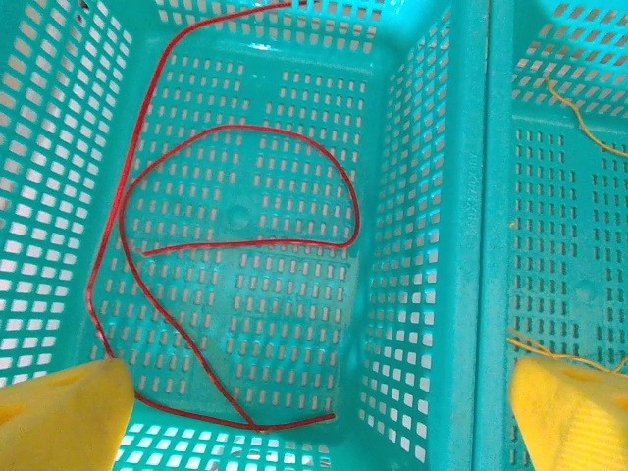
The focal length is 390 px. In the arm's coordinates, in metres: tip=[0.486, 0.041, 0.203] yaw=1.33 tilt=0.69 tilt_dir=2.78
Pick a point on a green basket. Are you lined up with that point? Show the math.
Green basket: pixel (360, 334)
Going straight down, the gripper lands at: (296, 347)
Offset right in the picture ≈ 0.044 m
Offset up in the picture ≈ 0.008 m
Picture right, in the arm's axes = (cos(yaw), sin(yaw)) = (cos(1.33), sin(1.33)) = (0.238, 0.971)
Picture up, in the arm's axes = (-sin(yaw), cos(yaw)) = (-0.971, 0.238)
Move = offset right * picture right + offset up * picture up = 0.044 * (0.238, 0.971) + 0.008 * (-0.971, 0.238) = (0.003, 0.045) m
Goal = tip + move = (0.486, 0.041) + (0.003, 0.045) = (0.489, 0.086) m
Length of the move = sqrt(0.003^2 + 0.045^2) = 0.045 m
Lined up (within 0.02 m)? 0.045 >= 0.02, so no
